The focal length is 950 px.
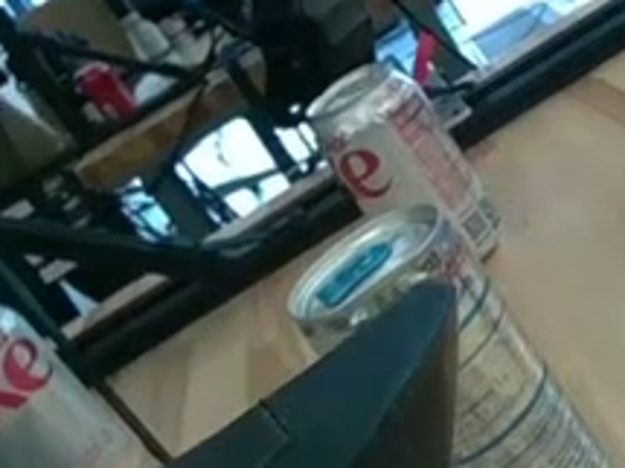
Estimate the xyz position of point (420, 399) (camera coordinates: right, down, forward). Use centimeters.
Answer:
(1.0, 1.5, 8.5)

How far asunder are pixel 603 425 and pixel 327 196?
434mm

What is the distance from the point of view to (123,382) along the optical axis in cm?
74.5

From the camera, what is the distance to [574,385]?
40.1cm

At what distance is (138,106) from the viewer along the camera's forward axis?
6.251 feet

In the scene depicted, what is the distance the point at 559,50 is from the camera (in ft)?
2.420

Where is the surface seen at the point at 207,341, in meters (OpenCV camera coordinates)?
(-0.068, 0.075, 0.718)

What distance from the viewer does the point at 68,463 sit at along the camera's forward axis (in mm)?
569

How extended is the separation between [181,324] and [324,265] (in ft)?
1.638

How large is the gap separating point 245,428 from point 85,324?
0.750 meters

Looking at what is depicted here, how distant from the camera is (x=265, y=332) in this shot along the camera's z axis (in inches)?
25.96

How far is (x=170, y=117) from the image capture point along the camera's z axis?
176.0 cm

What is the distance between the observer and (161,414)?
65.7cm

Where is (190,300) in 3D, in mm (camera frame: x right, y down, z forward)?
(-85, 49, 763)

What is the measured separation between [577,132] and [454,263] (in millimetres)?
404

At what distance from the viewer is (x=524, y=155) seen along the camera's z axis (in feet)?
2.134
